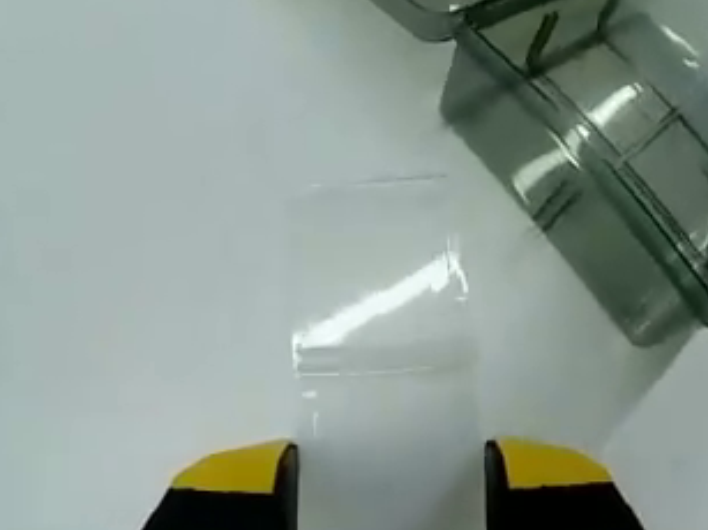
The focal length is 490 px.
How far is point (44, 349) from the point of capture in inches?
5.17

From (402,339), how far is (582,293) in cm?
6.1

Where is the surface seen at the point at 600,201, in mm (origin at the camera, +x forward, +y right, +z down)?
(115, 65, -16)

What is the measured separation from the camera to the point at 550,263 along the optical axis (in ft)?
0.486

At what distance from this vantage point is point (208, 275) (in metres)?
0.142

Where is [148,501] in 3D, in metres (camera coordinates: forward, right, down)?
(0.119, -0.060, 0.069)

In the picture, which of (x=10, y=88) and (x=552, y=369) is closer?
(x=552, y=369)

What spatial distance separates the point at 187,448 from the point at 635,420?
5.37 inches

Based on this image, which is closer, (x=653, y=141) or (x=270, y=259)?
(x=270, y=259)

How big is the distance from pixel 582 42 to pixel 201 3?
16.8cm

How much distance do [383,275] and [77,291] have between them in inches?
3.87

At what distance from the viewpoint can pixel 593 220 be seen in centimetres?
12.3

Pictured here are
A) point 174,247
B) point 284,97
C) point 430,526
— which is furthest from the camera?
point 284,97

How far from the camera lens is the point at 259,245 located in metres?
0.147

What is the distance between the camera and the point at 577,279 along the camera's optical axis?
14.7 centimetres

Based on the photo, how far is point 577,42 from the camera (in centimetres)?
17.6

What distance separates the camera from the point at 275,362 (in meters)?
0.135

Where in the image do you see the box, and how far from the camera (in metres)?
(656, 127), 0.170 metres
